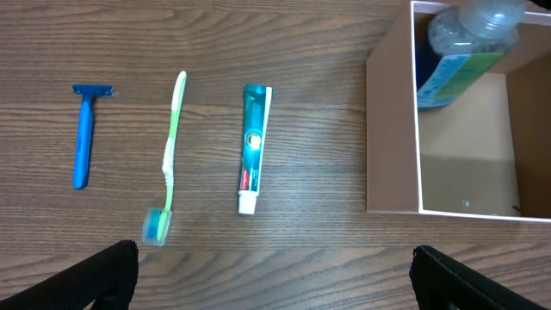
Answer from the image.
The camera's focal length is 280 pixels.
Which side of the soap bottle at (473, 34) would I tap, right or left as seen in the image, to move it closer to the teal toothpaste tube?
right

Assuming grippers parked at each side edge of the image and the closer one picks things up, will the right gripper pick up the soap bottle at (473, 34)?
yes

